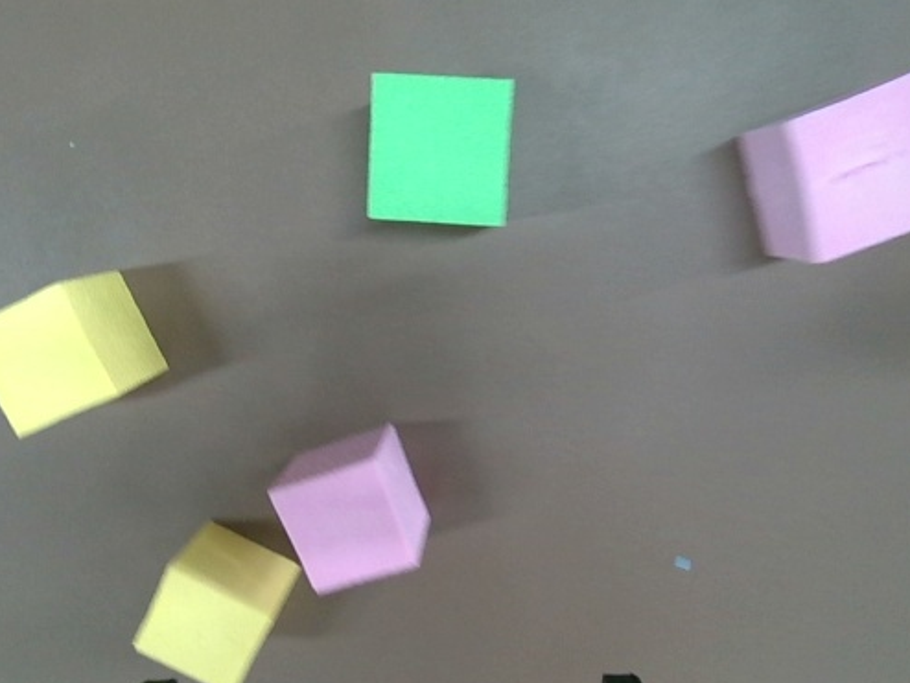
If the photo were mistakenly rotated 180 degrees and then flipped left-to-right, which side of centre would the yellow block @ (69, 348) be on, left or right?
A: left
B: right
A
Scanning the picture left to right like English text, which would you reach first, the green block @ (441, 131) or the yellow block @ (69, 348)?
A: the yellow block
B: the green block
A
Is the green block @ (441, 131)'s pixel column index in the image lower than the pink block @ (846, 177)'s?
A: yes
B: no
A
